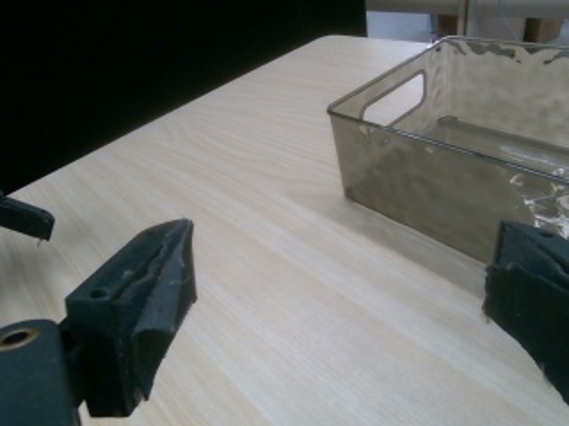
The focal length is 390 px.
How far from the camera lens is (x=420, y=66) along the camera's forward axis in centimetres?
31.7

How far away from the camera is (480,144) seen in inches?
12.73

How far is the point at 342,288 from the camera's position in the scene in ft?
0.803

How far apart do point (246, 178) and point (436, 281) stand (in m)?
0.200

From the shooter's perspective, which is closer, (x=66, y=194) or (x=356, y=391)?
(x=356, y=391)

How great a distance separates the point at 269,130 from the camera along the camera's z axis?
0.430 metres

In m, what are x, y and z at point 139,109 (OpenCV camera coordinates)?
(-0.431, -0.311, 1.178)

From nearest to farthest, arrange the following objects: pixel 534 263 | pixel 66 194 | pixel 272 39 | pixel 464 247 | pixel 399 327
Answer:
1. pixel 534 263
2. pixel 399 327
3. pixel 464 247
4. pixel 66 194
5. pixel 272 39

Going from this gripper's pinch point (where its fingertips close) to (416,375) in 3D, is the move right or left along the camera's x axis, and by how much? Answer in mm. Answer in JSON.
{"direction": "right", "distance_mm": 53}

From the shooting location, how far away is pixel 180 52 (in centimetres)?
125.0

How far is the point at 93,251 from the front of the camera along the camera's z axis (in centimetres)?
33.3

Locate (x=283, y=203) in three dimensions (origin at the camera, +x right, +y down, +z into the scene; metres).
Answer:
(0.000, -0.008, 0.326)

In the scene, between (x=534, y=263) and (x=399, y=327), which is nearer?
(x=534, y=263)

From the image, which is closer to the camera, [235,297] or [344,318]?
[344,318]

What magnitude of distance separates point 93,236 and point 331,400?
0.847ft

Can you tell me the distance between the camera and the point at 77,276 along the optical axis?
312 millimetres

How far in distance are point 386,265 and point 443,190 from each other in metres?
0.061

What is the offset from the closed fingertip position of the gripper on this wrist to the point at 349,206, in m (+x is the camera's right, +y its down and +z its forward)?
(0.036, -0.011, 0.191)

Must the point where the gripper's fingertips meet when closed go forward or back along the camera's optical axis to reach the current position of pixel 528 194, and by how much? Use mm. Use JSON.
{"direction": "forward", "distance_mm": 68}

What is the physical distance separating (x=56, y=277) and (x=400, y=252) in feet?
0.880

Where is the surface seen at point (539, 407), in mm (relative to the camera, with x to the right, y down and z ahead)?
(116, 89, 168)

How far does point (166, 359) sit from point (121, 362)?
0.602 ft

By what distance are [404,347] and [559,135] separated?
8.91 inches

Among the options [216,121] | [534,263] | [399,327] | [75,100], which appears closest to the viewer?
[534,263]

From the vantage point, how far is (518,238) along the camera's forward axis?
0.083 metres

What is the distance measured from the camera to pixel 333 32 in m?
1.469

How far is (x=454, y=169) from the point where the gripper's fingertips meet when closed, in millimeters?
126
